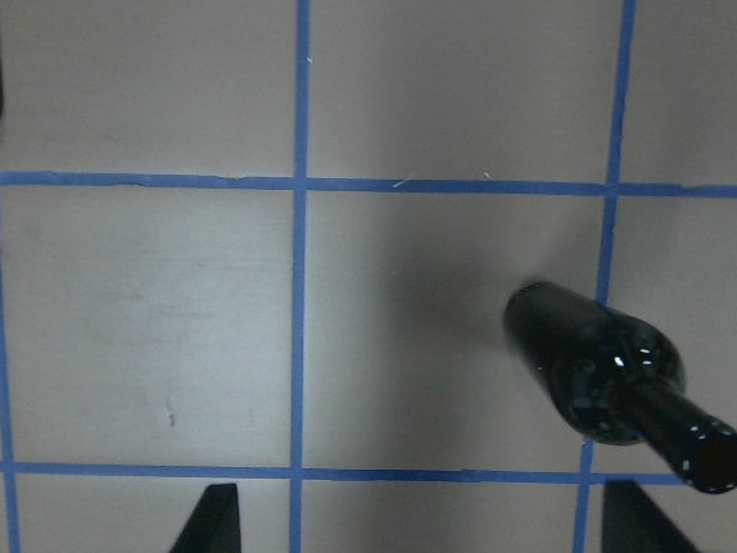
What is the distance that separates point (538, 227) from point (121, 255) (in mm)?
328

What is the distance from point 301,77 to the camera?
44.8 centimetres

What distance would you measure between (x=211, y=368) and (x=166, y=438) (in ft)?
0.235

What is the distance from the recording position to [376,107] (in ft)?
1.478

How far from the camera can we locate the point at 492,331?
0.476 meters

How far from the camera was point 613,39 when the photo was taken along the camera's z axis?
0.441 m

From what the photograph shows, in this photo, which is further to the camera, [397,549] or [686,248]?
[397,549]

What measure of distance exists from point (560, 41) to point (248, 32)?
233 mm

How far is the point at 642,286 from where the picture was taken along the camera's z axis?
0.469m

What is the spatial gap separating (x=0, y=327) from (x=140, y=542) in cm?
21.3

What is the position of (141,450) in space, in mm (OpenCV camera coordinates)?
(-188, 145, 493)

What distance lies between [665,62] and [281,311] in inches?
13.75

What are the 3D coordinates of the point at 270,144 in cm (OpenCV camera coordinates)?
(-7.5, -10.1, 45.5)

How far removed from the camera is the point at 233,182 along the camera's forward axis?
0.460m

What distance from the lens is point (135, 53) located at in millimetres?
446

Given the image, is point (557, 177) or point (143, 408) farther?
point (143, 408)

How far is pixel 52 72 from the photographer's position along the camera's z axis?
1.473ft

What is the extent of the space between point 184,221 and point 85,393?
16.5cm

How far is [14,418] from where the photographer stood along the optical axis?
490 mm

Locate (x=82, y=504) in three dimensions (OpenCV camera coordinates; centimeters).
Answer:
(-24.1, 19.3, 50.1)
